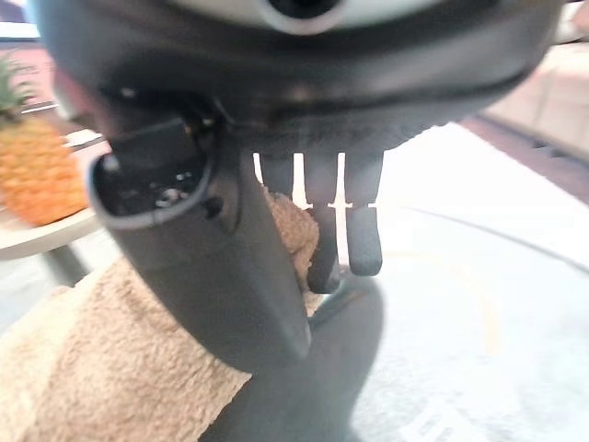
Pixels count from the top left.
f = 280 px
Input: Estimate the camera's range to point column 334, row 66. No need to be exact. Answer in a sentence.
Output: I'd say 5 centimeters.
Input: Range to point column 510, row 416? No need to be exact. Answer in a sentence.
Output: I'd estimate 11 centimeters.
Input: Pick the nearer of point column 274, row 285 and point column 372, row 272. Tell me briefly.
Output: Closer: point column 274, row 285
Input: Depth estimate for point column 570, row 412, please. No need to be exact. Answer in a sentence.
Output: It's roughly 10 centimeters from the lens.
